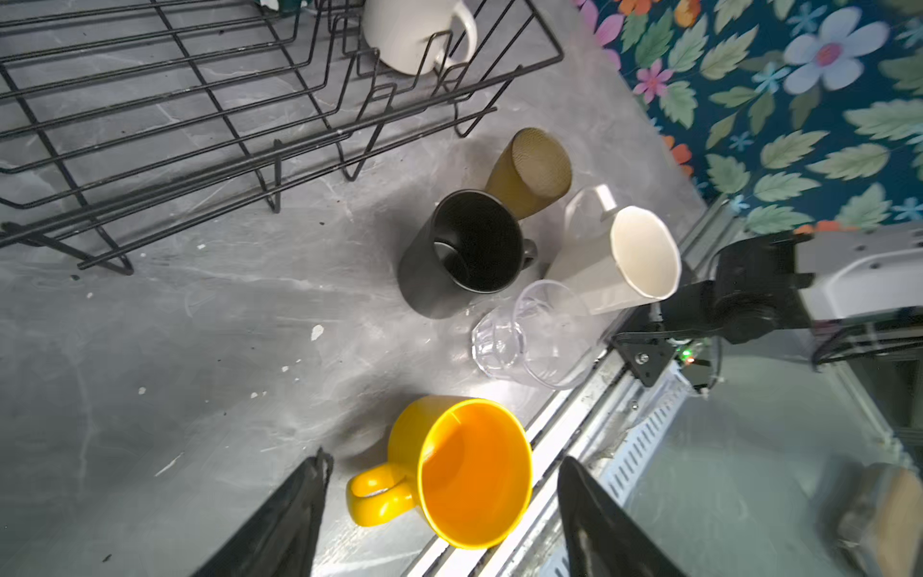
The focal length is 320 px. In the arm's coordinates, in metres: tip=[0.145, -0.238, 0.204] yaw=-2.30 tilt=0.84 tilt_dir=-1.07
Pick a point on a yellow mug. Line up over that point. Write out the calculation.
Yellow mug: at (469, 469)
Going straight down, the gripper lands at: (357, 432)
Error right in the image ≈ 0.092 m
Error up in the image ≈ -0.029 m
Image right, in the arm's axes = (cos(yaw), sin(yaw)) = (cos(-2.30), sin(-2.30)) = (-0.666, -0.746)
Image up, in the arm's axes = (-sin(yaw), cos(yaw)) = (0.746, -0.666)
Move = error right × image right + error up × image up = 0.092 × (-0.666, -0.746) + (-0.029) × (0.746, -0.666) = (-0.083, -0.049) m
Goal = tip + move = (0.145, -0.238) + (-0.083, -0.049) = (0.062, -0.287) m
Distance to move = √((-0.083)² + (-0.049)²) = 0.096 m
Lined up already (within 0.02 m)? 0.096 ≥ 0.02, so no
